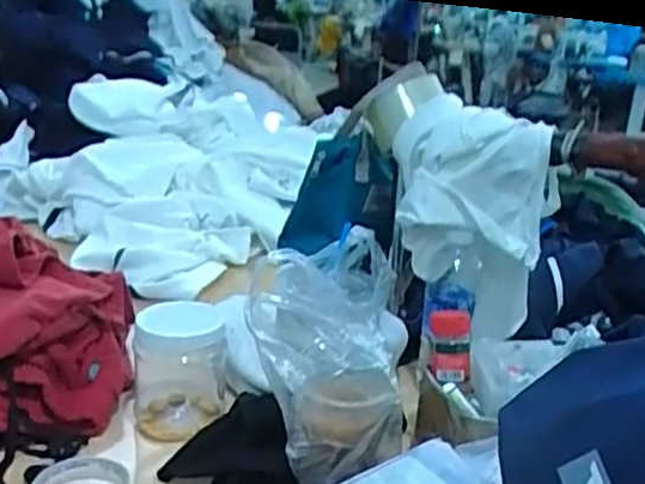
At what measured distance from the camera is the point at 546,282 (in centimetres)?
99.2

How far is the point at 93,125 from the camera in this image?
1667 mm

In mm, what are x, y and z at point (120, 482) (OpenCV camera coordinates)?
(-193, 230, 735)

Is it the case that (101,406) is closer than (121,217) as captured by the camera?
Yes

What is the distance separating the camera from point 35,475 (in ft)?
2.387

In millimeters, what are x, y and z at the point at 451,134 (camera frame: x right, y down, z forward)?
(152, -126, 884)

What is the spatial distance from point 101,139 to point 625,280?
99.7 cm

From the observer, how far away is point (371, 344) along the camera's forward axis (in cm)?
67.3

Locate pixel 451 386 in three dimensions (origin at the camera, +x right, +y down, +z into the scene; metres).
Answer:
(0.131, 0.146, 0.760)

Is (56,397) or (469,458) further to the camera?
(56,397)

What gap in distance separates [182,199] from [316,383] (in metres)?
0.790

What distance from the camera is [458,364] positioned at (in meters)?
0.760

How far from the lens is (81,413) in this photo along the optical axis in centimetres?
80.0

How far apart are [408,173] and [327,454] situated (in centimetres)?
35.2

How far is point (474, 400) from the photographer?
74.5 cm

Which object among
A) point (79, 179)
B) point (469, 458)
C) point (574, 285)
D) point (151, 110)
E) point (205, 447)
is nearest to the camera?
point (469, 458)

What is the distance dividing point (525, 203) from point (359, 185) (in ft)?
0.723

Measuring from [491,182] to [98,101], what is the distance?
103.2 cm

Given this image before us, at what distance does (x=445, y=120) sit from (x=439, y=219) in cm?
11.9

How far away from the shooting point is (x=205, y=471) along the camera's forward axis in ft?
2.426

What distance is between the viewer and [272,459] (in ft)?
2.377

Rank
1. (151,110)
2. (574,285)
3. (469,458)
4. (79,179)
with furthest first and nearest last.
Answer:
1. (151,110)
2. (79,179)
3. (574,285)
4. (469,458)
